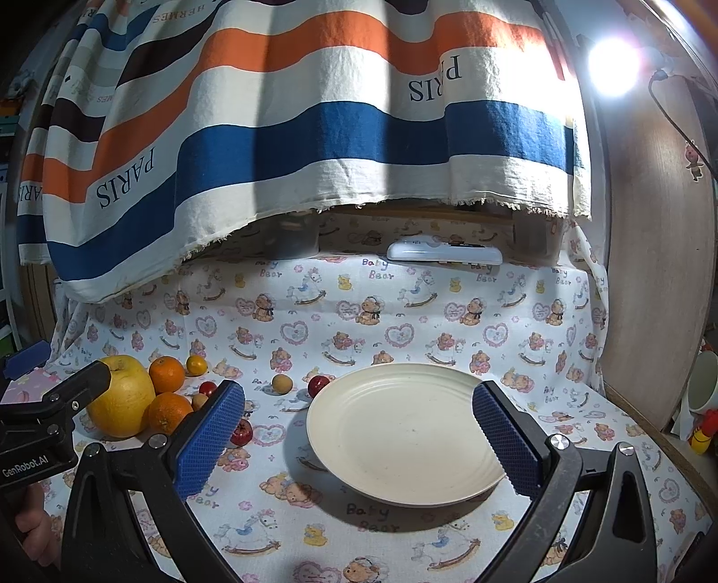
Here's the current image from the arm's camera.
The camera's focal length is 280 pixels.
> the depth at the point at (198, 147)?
19.3 cm.
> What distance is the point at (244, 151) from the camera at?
23.8 cm.
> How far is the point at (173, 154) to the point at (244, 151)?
9.7 cm.
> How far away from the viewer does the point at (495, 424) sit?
8.2 cm.
